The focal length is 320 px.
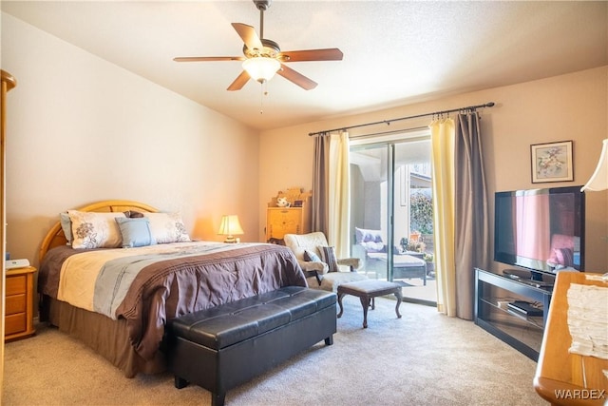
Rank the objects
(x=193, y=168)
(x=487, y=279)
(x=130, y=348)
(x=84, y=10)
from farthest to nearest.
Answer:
1. (x=193, y=168)
2. (x=487, y=279)
3. (x=84, y=10)
4. (x=130, y=348)

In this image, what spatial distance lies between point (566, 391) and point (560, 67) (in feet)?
11.8

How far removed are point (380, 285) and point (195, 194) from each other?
2.88 m

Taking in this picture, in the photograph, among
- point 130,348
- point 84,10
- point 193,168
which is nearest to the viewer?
point 130,348

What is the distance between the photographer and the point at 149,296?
2070 mm

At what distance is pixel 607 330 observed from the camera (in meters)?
1.03

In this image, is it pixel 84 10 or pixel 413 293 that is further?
pixel 413 293

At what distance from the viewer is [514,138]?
356cm

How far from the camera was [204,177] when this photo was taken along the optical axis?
485 centimetres

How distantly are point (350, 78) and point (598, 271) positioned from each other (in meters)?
3.13

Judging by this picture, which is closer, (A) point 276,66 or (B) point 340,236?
(A) point 276,66

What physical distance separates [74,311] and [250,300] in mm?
1536

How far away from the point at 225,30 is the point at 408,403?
3.14 m

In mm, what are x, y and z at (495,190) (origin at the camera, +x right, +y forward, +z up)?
(2173, 3676, 140)

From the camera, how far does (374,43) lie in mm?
2904

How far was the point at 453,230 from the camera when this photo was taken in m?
3.84

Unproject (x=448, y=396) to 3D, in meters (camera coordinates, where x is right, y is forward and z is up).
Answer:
(0.91, 2.04, -1.22)

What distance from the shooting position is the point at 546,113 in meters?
3.37

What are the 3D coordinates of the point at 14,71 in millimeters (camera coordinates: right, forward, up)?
(-2658, 2975, 1205)

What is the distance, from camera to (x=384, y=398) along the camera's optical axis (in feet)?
6.58

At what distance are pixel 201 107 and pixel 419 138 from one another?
3.15 m

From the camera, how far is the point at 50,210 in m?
3.21
